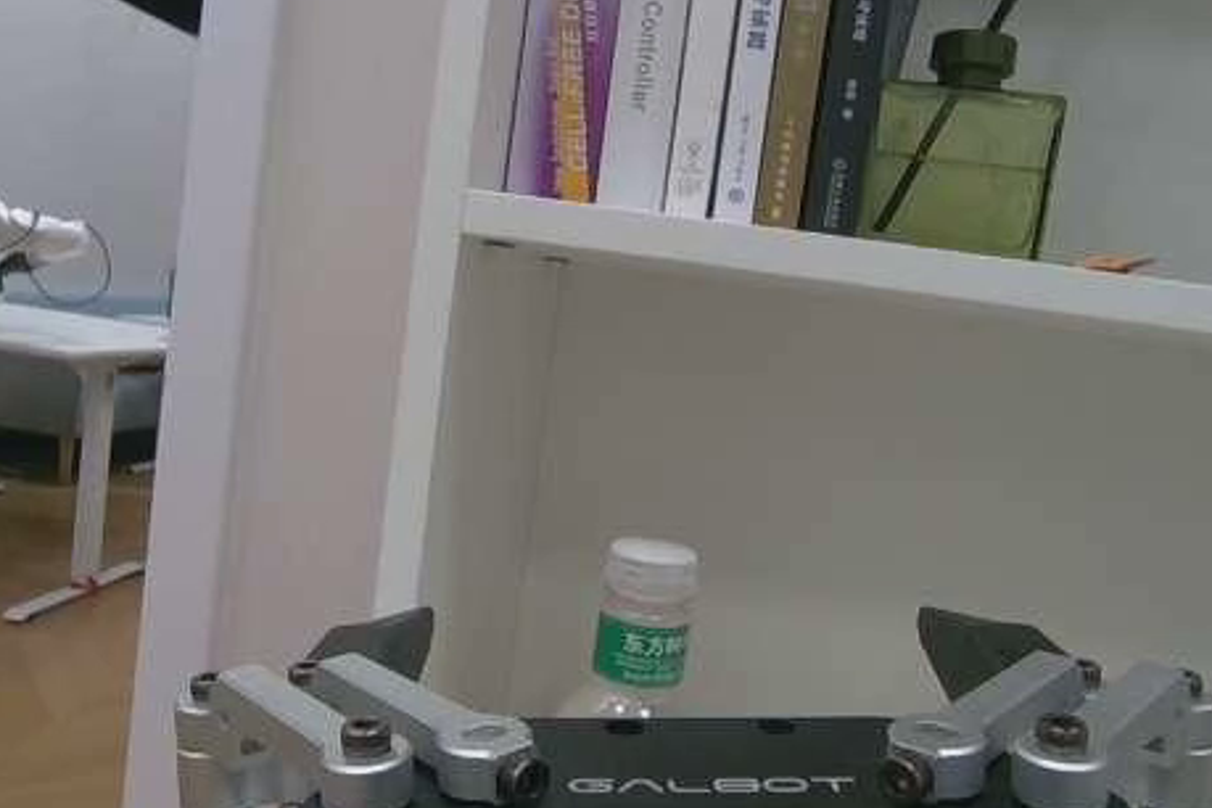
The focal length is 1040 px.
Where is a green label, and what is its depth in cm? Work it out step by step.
Pixel: (635, 653)
Endpoints: (595, 646), (683, 660)
Apparent span = √((683 − 595)² + (660 − 646)²) = 89 px
Real span ≈ 3.8 cm
Distance from the camera = focal length × real span ÷ apparent span = 1040 × 3.8 ÷ 89 = 44.4 cm
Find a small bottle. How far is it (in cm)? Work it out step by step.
Pixel: (648, 574)
Endpoints: (598, 623), (686, 650)
Apparent span = √((686 − 598)² + (650 − 623)²) = 92 px
Real span ≈ 4.0 cm
Distance from the camera = focal length × real span ÷ apparent span = 1040 × 4.0 ÷ 92 = 45.2 cm
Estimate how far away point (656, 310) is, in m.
0.648
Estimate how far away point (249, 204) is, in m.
0.676
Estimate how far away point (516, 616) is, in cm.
66.7
